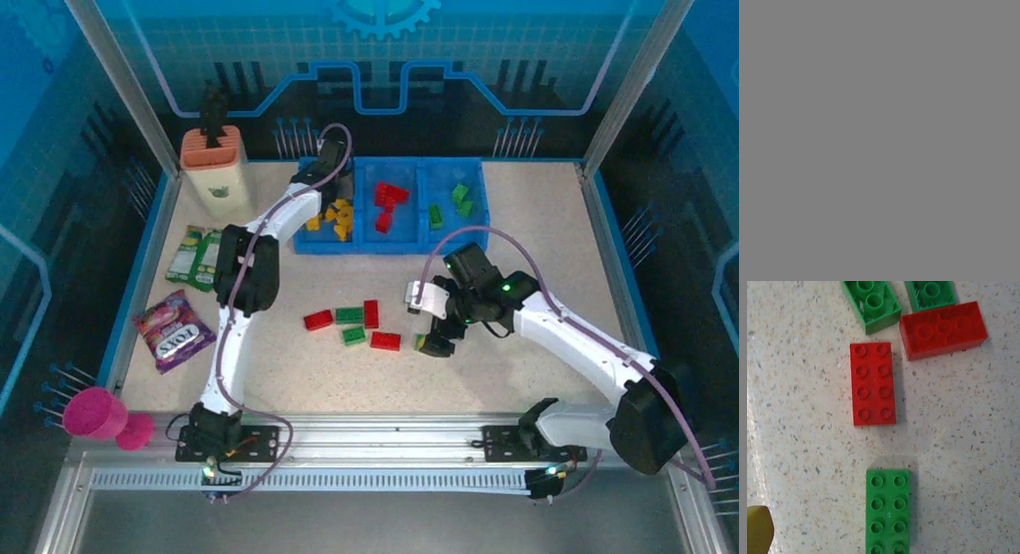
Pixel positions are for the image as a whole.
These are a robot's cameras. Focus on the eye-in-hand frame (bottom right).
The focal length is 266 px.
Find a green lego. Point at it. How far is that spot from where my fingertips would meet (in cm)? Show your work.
Where the fingertips would meet: at (903, 519), depth ≈ 9.3 cm
Green lego: at (888, 514), depth ≈ 19.0 cm
Forward = object depth - fingertip depth = 19.0 - 9.3 = 9.7 cm
Right of the fingertips ≈ -0.9 cm
Down from the fingertips ≈ 3.3 cm
Distance = √(forward² + right² + down²) = √(9.7² + (-0.9)² + 3.3²) = 10.3 cm
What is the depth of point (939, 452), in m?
0.217
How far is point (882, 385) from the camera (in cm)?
19.6
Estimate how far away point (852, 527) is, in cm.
20.4
